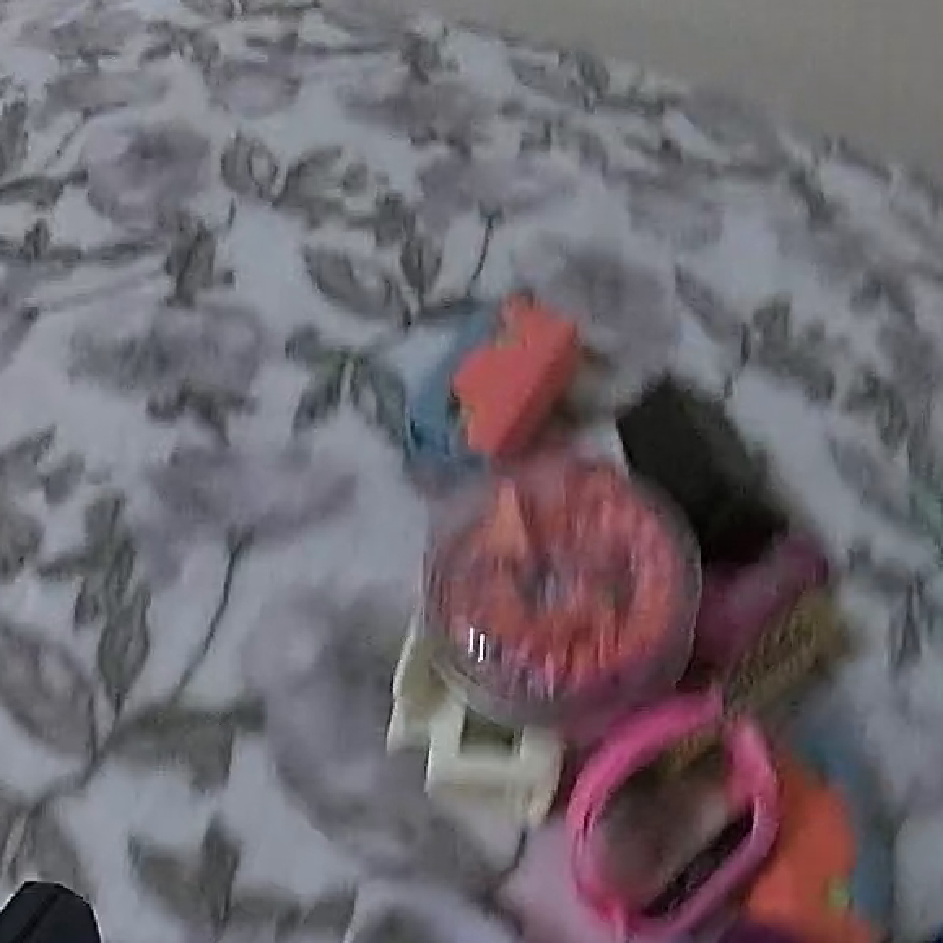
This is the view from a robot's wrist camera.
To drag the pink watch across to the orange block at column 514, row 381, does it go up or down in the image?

Up.

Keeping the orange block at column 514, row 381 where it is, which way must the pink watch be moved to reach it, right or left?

Left.

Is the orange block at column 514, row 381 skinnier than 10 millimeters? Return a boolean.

False

